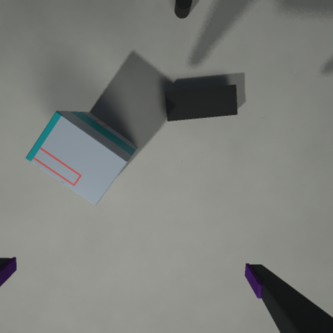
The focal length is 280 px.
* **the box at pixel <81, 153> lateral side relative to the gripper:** left
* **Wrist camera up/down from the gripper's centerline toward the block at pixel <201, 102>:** up
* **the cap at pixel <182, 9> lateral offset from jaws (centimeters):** right by 3.5
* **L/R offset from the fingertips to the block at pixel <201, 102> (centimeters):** right by 5.5
